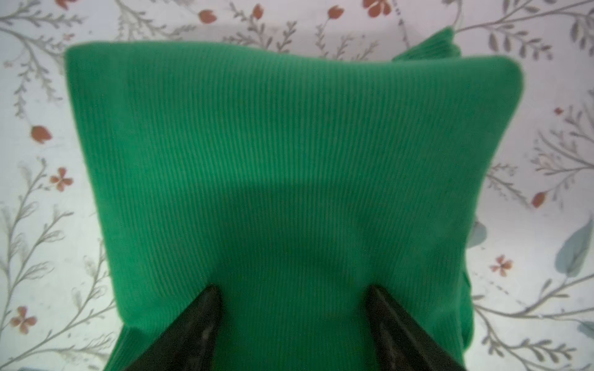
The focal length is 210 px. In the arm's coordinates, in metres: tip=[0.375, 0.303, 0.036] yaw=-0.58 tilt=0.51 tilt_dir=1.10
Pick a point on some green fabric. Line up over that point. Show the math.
Green fabric: pixel (285, 176)
Spot straight below the gripper: (295, 282)
Offset right in the image ≈ -0.001 m
Offset up in the image ≈ 0.051 m
Image right, in the arm's axes = (cos(yaw), sin(yaw)) = (cos(-0.58), sin(-0.58)) = (0.836, -0.548)
Image up, in the arm's axes = (-sin(yaw), cos(yaw)) = (0.548, 0.836)
Move = offset right · image right + offset up · image up = -0.001 · (0.836, -0.548) + 0.051 · (0.548, 0.836) = (0.027, 0.043) m
New position = tip + move = (0.375, 0.303) + (0.027, 0.043) = (0.402, 0.346) m
Distance to move = √(0.027² + 0.043²) = 0.051 m
Lined up before moving (within 0.02 m)? 0.051 ≥ 0.02, so no
